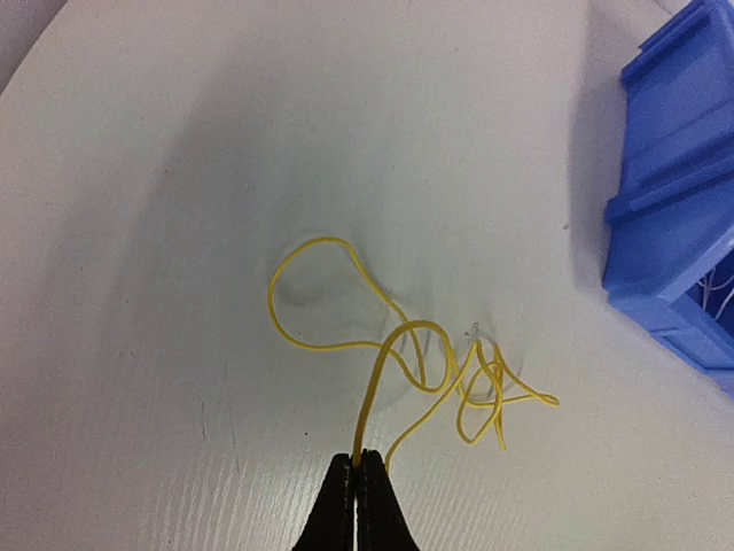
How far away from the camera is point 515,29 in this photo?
8.73 inches

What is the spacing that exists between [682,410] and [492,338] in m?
0.187

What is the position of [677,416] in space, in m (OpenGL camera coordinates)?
(0.230, -0.105, -0.199)

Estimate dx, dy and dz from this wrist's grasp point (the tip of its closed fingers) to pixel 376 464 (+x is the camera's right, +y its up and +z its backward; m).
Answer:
(0.005, 0.007, 0.010)

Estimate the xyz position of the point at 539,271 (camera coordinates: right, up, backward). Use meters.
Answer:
(0.097, -0.001, -0.190)

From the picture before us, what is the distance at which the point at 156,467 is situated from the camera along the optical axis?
13.9 cm

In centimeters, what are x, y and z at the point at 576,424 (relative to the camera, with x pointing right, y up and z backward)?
(12.2, -8.6, -18.1)

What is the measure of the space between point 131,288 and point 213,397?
2.33 inches

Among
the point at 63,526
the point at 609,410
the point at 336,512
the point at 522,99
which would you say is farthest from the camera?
the point at 522,99

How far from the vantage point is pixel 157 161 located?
0.161m

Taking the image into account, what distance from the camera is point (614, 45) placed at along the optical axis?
9.78 inches

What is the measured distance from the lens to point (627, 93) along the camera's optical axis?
235mm

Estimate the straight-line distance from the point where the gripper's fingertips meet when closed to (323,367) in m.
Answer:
0.071

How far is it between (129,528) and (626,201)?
1.004 ft

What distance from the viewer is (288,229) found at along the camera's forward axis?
0.553ft

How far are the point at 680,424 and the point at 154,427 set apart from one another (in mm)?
330

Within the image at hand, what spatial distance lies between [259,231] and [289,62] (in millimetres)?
93

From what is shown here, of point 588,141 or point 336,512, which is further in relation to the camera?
point 588,141

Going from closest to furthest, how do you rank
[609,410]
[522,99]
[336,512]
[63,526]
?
1. [336,512]
2. [63,526]
3. [609,410]
4. [522,99]

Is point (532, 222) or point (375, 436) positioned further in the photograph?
point (532, 222)

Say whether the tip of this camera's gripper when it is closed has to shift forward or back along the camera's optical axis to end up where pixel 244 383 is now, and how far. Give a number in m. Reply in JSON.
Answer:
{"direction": "forward", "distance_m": 0.061}

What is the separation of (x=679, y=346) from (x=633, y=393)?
0.136 ft

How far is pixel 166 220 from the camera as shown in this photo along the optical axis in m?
0.158

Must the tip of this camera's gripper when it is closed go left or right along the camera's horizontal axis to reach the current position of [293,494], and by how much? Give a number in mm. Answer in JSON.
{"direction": "left", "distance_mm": 27}

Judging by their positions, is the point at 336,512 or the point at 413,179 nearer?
the point at 336,512

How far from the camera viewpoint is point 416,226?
180 mm

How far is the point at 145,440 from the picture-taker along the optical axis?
14.0 centimetres
